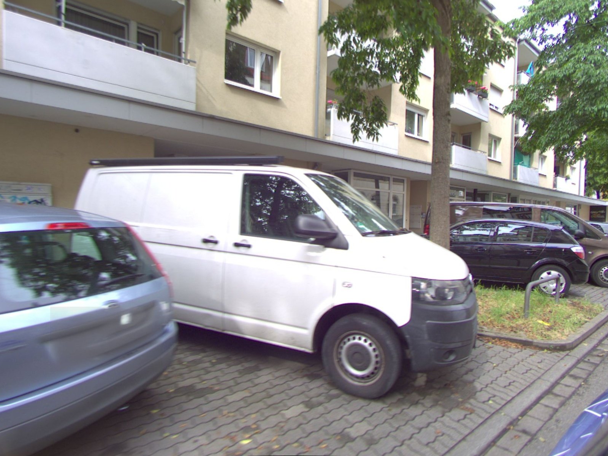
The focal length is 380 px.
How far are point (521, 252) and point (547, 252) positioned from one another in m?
0.44

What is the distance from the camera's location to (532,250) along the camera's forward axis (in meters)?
7.48

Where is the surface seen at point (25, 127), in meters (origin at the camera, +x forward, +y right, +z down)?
(7.19, -5.45, -1.88)

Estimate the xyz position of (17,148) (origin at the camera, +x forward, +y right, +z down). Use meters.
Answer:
(7.12, -5.55, -1.49)

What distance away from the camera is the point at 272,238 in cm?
345

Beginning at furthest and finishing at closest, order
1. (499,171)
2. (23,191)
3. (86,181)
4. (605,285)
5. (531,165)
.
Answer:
(531,165), (499,171), (605,285), (23,191), (86,181)

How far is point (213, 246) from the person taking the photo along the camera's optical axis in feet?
12.1

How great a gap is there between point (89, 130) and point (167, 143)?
201 centimetres

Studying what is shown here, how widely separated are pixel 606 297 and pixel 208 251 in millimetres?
7948

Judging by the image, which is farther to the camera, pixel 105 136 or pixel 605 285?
pixel 605 285

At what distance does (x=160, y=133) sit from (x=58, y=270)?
675cm

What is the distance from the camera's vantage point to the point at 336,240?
3.21 meters

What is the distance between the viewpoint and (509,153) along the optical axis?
76.4ft

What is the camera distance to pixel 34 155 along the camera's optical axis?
288 inches

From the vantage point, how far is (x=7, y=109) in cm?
663

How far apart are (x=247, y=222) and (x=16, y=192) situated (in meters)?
5.82

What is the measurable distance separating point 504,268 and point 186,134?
7.35 m

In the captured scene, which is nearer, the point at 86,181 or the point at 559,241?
the point at 86,181

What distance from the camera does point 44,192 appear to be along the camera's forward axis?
7110mm

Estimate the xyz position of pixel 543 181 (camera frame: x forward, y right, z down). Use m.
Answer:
(27.85, 17.36, -3.28)

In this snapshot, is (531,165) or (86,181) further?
(531,165)

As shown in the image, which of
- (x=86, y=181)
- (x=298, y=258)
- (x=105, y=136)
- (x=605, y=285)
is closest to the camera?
(x=298, y=258)

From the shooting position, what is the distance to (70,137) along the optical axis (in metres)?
7.73
